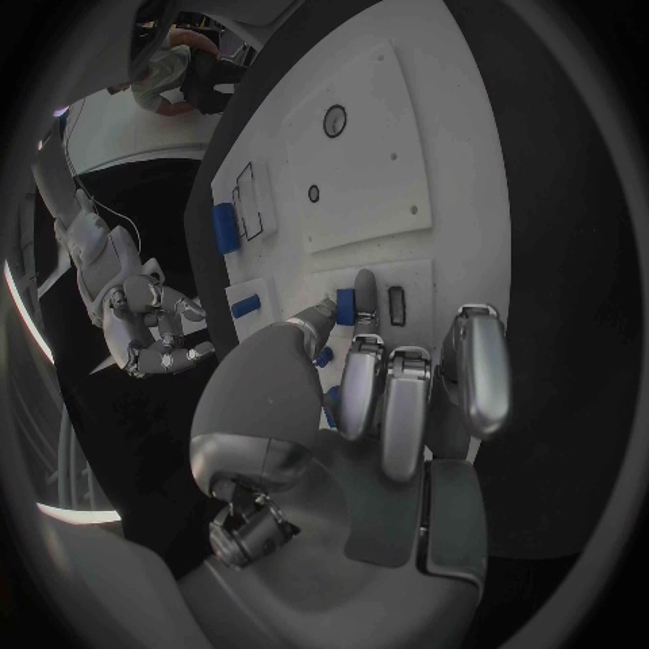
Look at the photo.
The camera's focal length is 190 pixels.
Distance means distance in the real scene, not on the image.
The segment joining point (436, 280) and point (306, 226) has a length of 4.3 in.
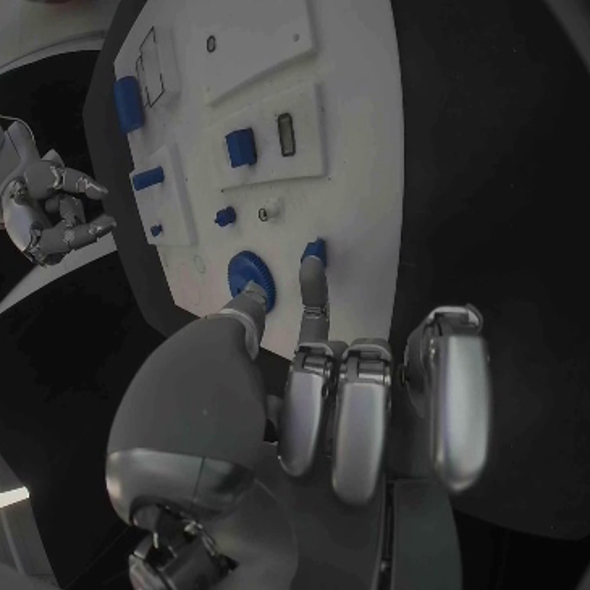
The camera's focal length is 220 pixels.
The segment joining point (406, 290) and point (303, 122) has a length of 4.4 in.
